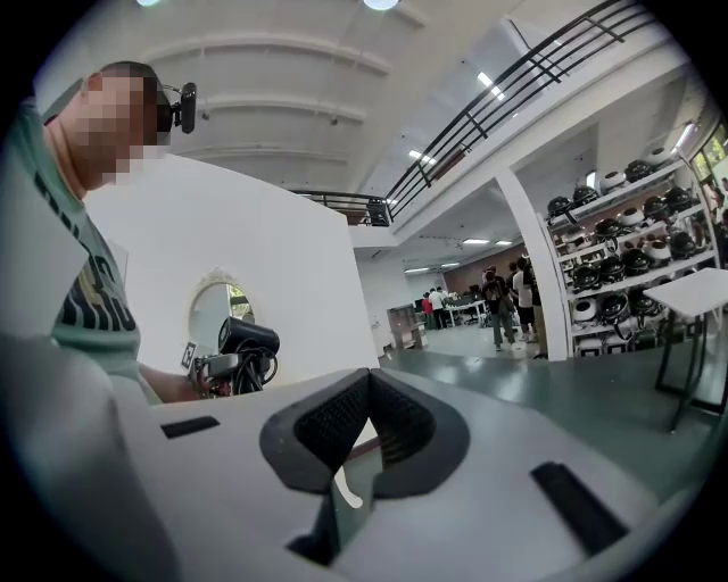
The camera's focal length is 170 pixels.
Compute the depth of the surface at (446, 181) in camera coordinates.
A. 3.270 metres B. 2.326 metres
B. 2.326 metres
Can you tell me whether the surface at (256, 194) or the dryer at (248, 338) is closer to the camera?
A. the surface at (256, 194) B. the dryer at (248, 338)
B. the dryer at (248, 338)
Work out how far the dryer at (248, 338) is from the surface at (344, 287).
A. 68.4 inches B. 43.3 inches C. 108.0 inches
B. 43.3 inches
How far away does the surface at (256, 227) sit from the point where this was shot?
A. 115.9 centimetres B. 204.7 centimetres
A. 115.9 centimetres
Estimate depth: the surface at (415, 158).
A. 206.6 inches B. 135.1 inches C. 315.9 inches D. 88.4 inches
A. 206.6 inches
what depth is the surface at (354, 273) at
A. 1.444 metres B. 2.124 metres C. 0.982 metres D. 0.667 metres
A. 1.444 metres
